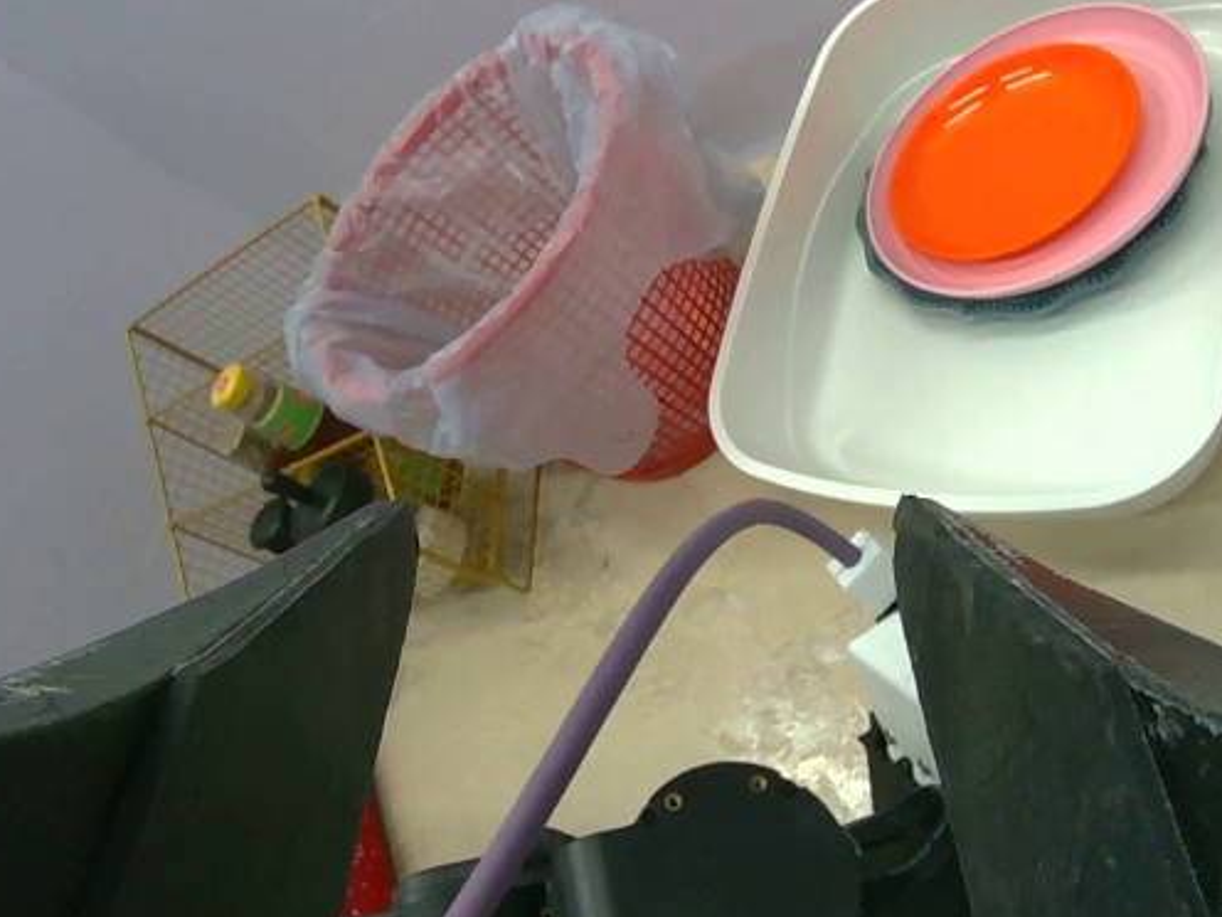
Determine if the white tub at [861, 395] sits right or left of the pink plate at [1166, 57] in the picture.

left

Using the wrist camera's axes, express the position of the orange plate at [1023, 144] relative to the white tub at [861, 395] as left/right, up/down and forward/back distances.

right 87 millimetres / up 146 millimetres / back 38 millimetres

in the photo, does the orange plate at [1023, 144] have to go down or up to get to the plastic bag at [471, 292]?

down

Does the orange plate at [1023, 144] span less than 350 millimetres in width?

yes

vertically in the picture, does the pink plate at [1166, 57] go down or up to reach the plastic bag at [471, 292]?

down

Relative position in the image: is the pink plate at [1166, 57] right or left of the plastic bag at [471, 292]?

right

